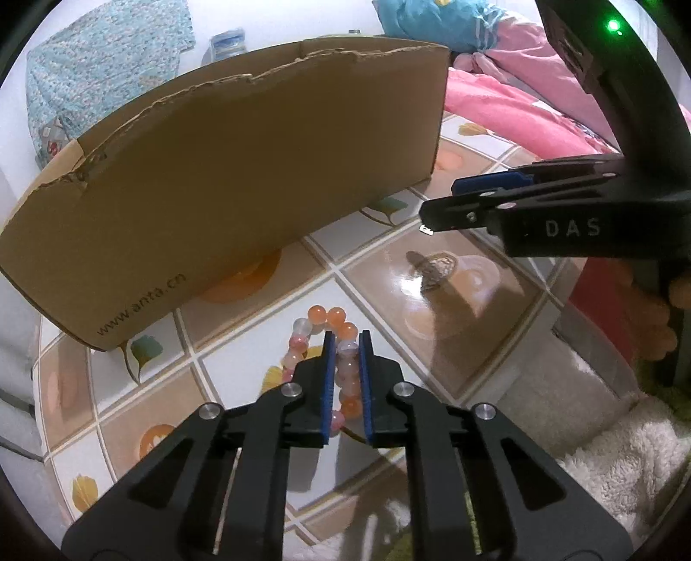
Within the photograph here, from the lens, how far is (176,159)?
87 millimetres

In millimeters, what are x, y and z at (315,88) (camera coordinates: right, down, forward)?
(-15, -88, 102)

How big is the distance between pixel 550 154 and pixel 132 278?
0.382 m

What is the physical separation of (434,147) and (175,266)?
0.198 metres

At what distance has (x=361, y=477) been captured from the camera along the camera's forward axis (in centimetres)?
8.9

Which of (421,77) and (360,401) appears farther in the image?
(421,77)

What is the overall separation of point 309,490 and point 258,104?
0.550 ft

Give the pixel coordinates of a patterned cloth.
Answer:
[104,74]

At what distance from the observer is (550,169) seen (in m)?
0.110

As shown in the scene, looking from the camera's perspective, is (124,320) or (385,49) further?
(385,49)

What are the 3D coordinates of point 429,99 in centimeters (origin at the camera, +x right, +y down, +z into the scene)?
(5.6, -11.9, 14.5)

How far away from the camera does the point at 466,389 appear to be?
10.9 cm

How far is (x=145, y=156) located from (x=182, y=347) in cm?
10.3

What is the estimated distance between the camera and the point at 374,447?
0.213ft

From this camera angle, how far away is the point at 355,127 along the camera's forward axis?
13.2 centimetres

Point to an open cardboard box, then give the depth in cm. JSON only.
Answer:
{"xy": [242, 173], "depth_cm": 11.4}

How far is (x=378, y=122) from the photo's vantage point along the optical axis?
0.138 meters

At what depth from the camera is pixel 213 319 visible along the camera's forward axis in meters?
0.136

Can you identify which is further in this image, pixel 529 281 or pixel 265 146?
pixel 529 281
